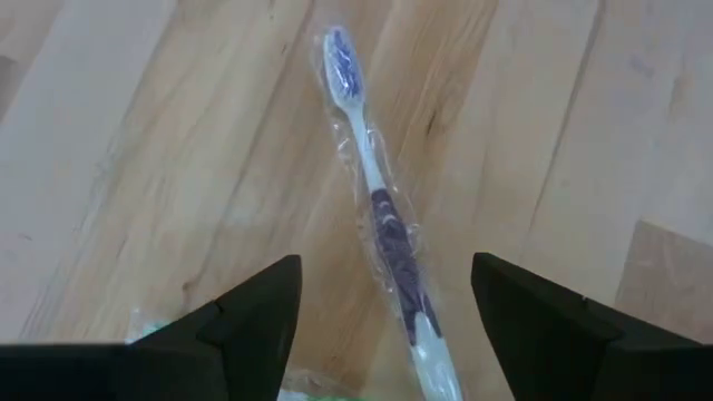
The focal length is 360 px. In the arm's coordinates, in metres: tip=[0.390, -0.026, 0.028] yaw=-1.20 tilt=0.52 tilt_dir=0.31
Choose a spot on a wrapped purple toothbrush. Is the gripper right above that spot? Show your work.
Wrapped purple toothbrush: pixel (379, 201)
Where the gripper would land: (381, 266)
Gap right in the picture ≈ -0.001 m
Gap up in the picture ≈ 0.026 m
Picture right, in the arm's axes = (cos(yaw), sin(yaw)) = (cos(-1.20), sin(-1.20)) = (0.362, -0.932)
Picture up, in the arm's axes = (-sin(yaw), cos(yaw)) = (0.932, 0.362)
Move = gap right · picture right + gap up · picture up = -0.001 · (0.362, -0.932) + 0.026 · (0.932, 0.362) = (0.024, 0.010) m
New position = tip + move = (0.390, -0.026) + (0.024, 0.010) = (0.414, -0.016) m
Length of the move = √(0.024² + 0.010²) = 0.026 m
Lined up (within 0.02 m)? 0.026 ≥ 0.02, so no
